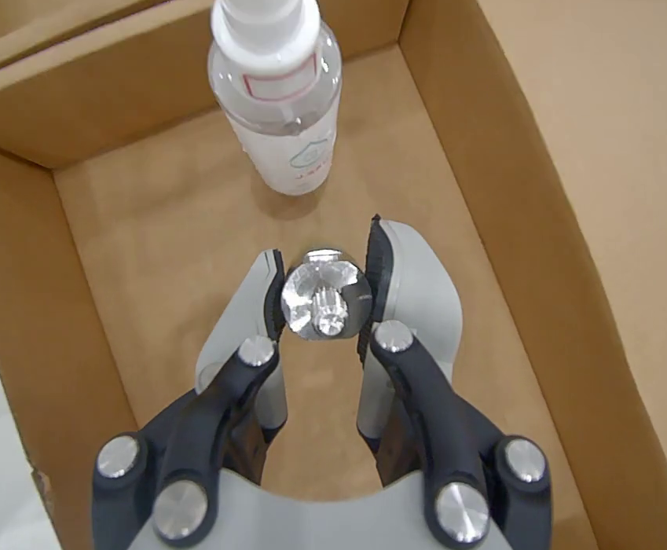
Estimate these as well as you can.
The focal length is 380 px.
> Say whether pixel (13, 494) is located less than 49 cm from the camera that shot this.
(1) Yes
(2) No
1
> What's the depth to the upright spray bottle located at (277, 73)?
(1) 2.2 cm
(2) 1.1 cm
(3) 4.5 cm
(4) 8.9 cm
4
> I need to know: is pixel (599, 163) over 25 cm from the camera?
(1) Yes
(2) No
2
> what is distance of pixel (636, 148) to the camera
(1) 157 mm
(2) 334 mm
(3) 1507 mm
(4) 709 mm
1
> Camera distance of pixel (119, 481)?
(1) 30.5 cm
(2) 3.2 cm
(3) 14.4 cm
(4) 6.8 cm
4
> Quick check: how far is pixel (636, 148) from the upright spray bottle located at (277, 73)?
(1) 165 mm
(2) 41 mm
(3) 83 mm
1
